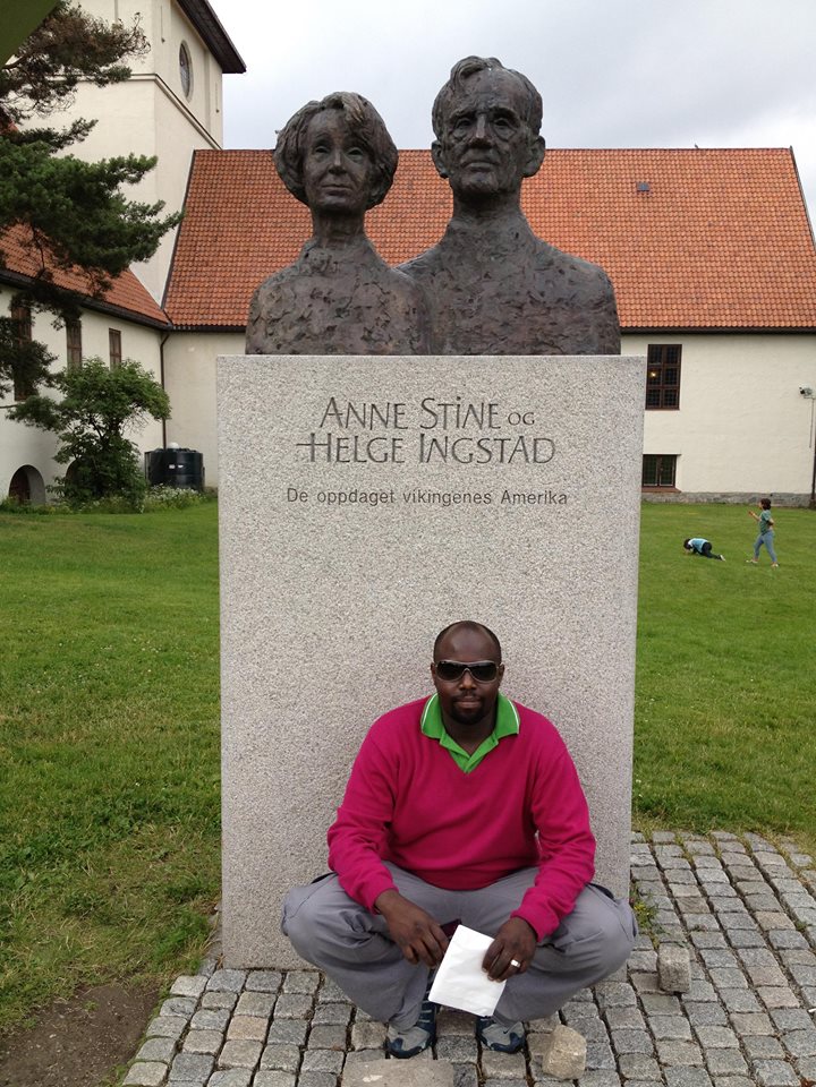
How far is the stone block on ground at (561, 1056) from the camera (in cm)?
292.4
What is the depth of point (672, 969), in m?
3.373
